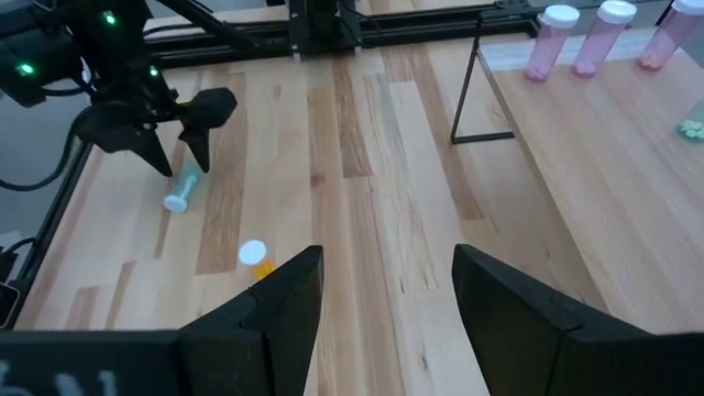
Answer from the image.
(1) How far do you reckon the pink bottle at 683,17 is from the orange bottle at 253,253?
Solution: roughly 43.1 cm
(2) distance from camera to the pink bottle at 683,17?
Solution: roughly 30.1 cm
